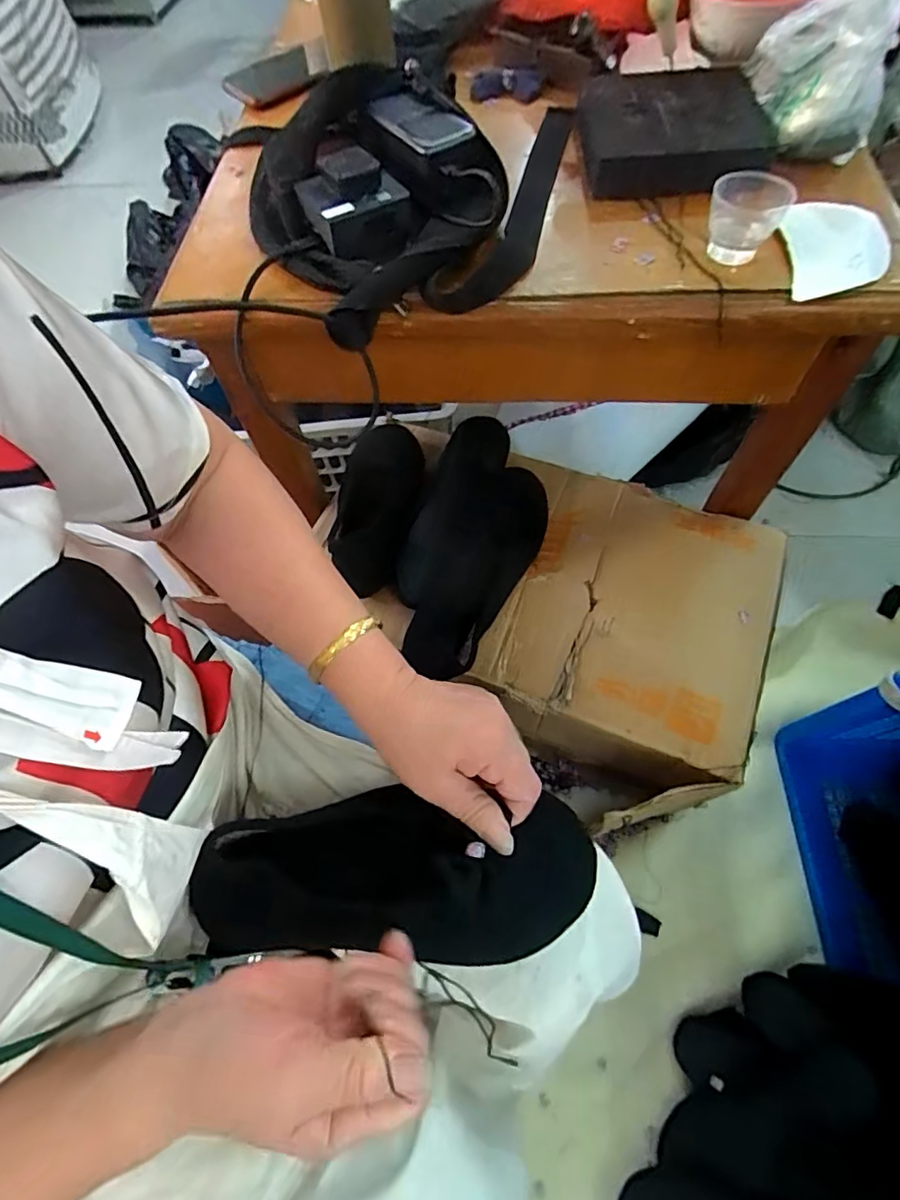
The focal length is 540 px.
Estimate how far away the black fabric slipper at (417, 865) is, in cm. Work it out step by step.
Edges: (193, 865), (596, 885)
Real span parallel to the image plane ≈ 24.7 cm
Span in the image = √((596 − 193)² + (885 − 865)²) = 403 px
Distance from the camera = focal length × real span ÷ span in the image = 540 × 24.7 ÷ 403 = 33.1 cm
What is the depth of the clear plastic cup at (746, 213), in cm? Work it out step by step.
Edges: (745, 170), (745, 264)
Real span parallel to the image plane ≈ 7.3 cm
Span in the image = 264 − 170 = 94 px
Distance from the camera = focal length × real span ÷ span in the image = 540 × 7.3 ÷ 94 = 41.9 cm
